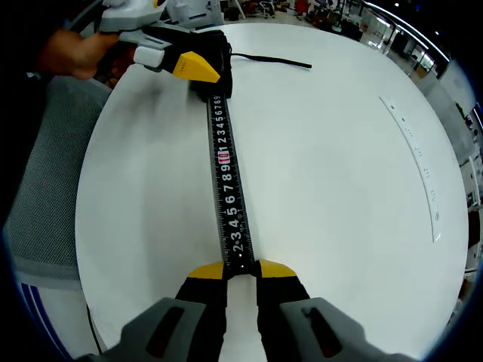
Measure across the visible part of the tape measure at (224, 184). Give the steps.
True span ≈ 2.1 cm
Endpoints: (214, 187), (240, 182)
Span in pixels = √((240 - 214)² + (187 - 182)²) = 26 px
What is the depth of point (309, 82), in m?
0.193
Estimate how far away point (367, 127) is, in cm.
16.6
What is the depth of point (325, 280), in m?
0.115
